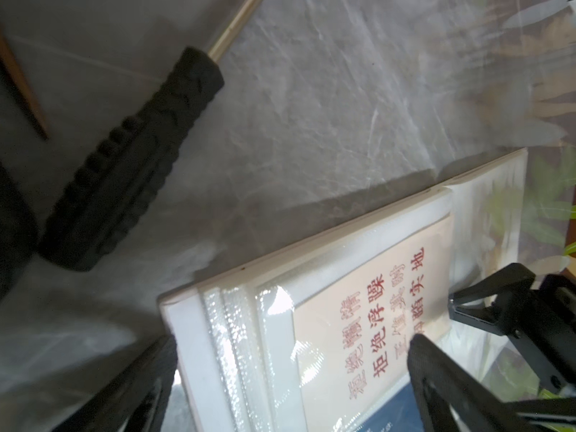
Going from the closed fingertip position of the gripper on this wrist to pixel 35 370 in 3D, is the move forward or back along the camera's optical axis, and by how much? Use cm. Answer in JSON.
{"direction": "back", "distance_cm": 1.7}

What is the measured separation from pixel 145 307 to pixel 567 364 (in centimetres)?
27.8

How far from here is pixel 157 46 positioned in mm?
82

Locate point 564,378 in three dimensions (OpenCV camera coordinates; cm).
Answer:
(19.8, 10.9, 17.0)

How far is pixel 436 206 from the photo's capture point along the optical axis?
17.7 centimetres

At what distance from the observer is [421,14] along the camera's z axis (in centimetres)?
15.4

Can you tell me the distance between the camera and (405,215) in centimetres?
15.9

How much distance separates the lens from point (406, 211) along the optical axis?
16.0 centimetres

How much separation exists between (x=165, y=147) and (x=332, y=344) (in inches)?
5.02

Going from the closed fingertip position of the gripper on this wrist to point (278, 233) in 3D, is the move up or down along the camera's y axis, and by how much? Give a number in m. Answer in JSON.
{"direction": "up", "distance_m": 0.042}

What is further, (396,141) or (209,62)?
(396,141)

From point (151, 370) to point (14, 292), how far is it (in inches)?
1.79

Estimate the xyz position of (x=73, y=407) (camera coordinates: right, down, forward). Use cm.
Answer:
(-7.4, 6.2, 8.5)

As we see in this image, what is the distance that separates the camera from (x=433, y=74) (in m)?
0.17

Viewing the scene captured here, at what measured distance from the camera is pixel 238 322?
4.26 inches

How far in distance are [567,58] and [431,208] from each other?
15.91 inches

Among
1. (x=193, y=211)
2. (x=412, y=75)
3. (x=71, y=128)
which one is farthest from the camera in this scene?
(x=412, y=75)

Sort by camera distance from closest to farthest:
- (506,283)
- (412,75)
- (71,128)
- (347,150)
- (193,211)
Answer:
1. (71,128)
2. (193,211)
3. (347,150)
4. (412,75)
5. (506,283)

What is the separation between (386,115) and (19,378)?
192 millimetres

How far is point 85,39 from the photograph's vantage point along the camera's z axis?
7.3cm

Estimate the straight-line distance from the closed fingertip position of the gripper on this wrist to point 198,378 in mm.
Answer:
44

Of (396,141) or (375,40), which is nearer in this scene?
(375,40)

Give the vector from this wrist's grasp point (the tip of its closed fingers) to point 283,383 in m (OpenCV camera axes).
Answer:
(-0.004, 0.032, 0.031)

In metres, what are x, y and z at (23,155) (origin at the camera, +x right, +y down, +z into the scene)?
(-0.074, -0.016, 0.069)

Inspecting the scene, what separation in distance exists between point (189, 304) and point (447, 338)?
0.25 meters

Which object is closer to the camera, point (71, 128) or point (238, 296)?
point (71, 128)

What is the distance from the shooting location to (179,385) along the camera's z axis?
0.10 m
